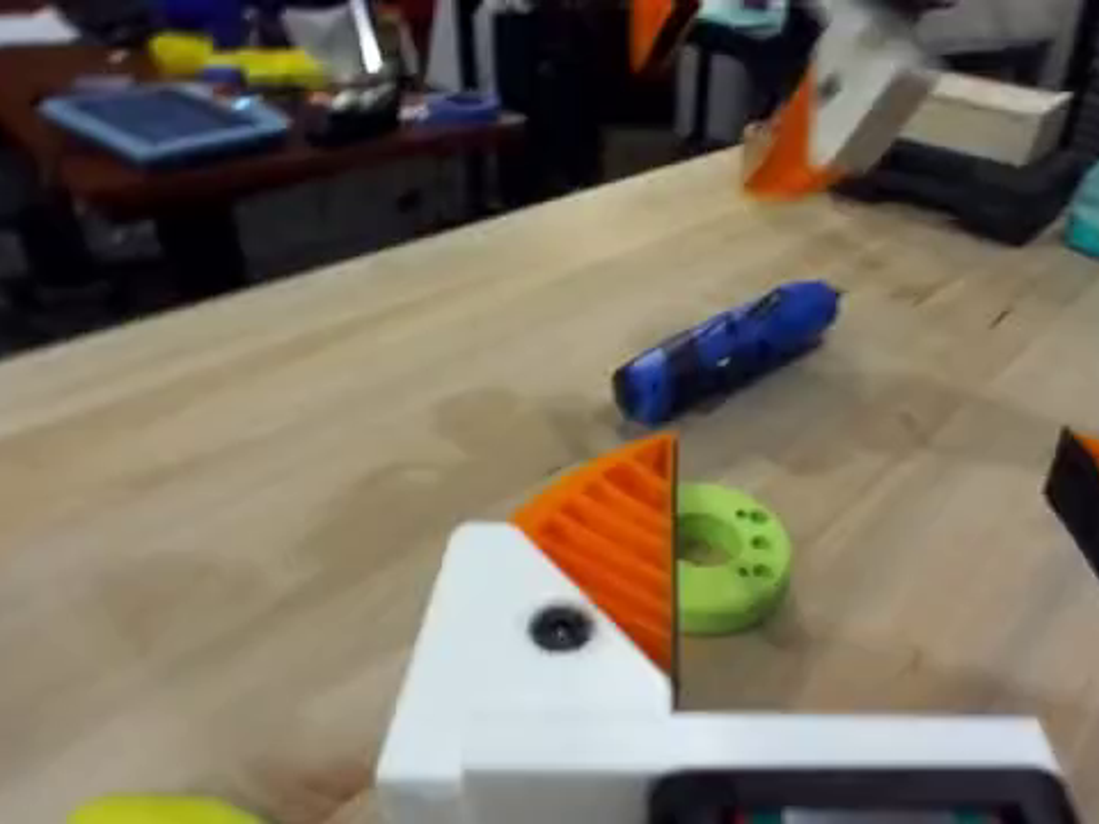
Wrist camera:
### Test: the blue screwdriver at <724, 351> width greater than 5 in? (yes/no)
No.

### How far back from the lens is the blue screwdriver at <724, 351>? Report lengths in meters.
Its depth is about 0.527 m.

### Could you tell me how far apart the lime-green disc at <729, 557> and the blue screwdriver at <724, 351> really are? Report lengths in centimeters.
Estimated: 16.1 cm.

